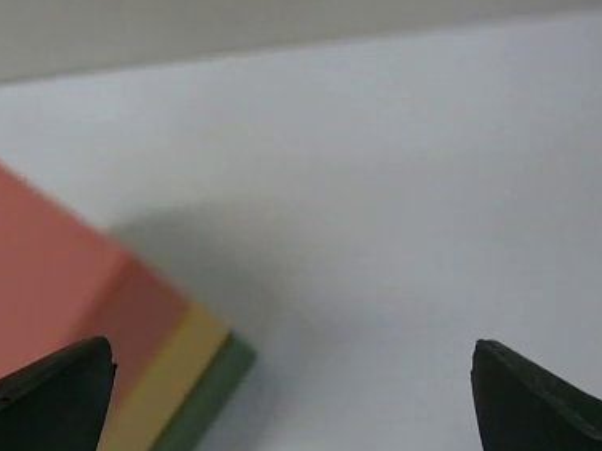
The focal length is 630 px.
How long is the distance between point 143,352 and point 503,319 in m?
0.257

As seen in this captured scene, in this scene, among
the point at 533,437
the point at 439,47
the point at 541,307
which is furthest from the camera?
the point at 439,47

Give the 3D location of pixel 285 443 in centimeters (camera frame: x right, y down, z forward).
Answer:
(-1.1, 15.3, 43.0)

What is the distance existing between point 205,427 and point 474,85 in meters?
0.337

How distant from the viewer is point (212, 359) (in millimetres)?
383

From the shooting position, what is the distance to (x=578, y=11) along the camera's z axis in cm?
51.7

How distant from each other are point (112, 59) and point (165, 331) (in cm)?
33.3

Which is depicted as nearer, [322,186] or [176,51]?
[322,186]

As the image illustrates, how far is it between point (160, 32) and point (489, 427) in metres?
0.477

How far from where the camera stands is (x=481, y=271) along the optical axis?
1.484 ft

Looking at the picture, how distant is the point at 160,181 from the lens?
1.731ft

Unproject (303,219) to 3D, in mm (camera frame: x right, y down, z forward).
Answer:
(2, -4, 492)

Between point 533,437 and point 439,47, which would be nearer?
point 533,437

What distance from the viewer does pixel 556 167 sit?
18.59 inches

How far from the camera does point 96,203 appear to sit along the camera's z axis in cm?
53.1

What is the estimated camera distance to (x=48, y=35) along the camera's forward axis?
533 mm

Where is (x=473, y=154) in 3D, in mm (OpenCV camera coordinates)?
(133, -55, 488)

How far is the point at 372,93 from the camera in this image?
20.62 inches

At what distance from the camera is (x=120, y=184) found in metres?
0.534

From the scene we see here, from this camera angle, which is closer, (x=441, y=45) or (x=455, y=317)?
(x=455, y=317)

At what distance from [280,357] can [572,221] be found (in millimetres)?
235

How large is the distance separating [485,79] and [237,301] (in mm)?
265

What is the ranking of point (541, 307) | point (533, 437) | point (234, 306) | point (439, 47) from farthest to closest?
1. point (439, 47)
2. point (234, 306)
3. point (541, 307)
4. point (533, 437)
